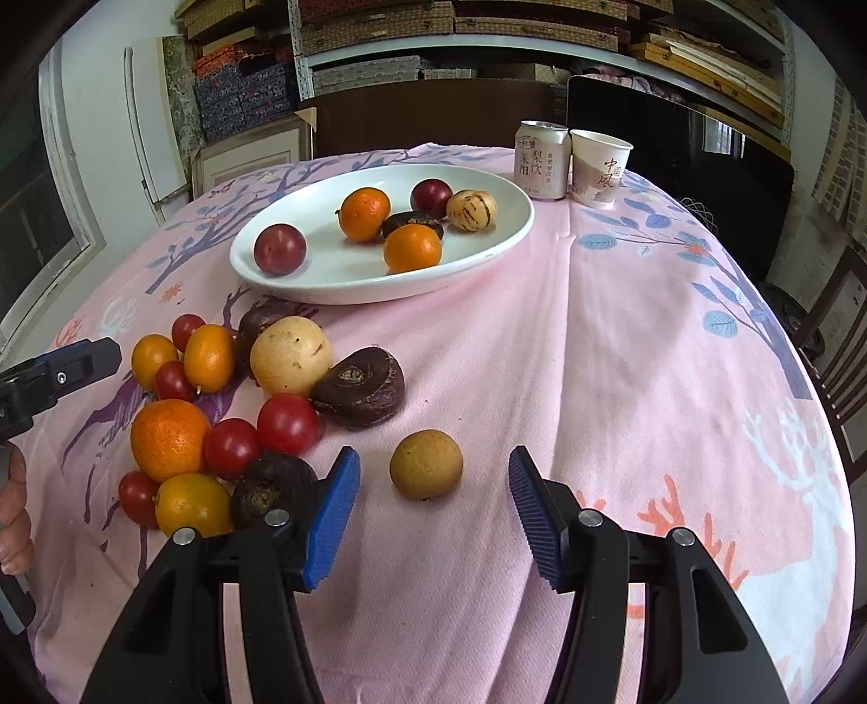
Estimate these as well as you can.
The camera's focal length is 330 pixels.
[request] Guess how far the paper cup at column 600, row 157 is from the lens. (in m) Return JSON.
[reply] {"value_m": 0.265}
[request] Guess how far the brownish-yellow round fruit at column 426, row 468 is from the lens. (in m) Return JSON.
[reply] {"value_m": 0.119}
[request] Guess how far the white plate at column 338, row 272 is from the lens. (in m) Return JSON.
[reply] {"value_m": 0.231}
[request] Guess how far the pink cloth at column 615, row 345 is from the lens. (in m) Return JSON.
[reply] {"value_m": 0.174}
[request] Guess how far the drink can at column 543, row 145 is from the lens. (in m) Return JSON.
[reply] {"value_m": 0.280}
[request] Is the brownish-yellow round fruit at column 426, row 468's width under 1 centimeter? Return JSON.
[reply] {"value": false}
